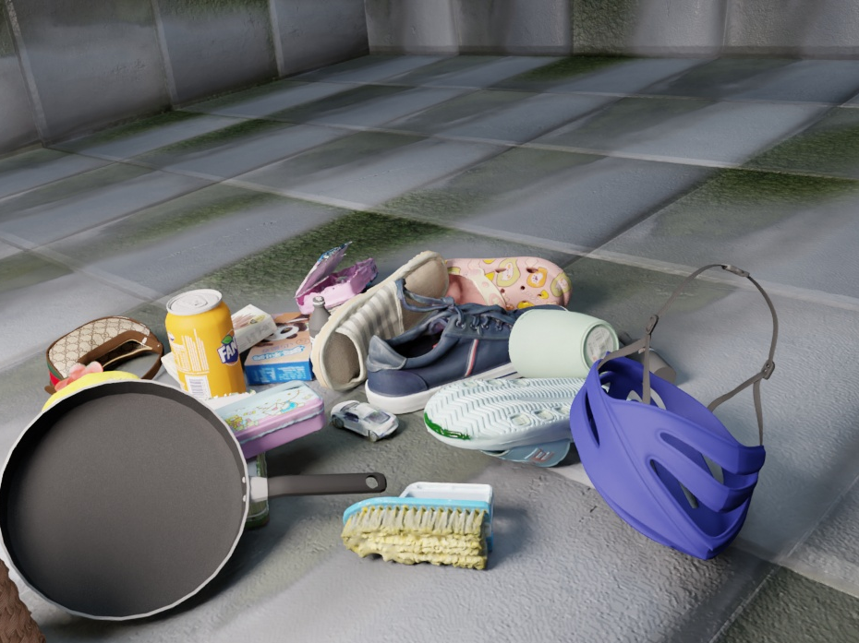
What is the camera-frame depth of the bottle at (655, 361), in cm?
100.2
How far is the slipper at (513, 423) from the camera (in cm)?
87.1
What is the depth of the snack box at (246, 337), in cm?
114.9
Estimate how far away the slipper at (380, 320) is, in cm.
108.6
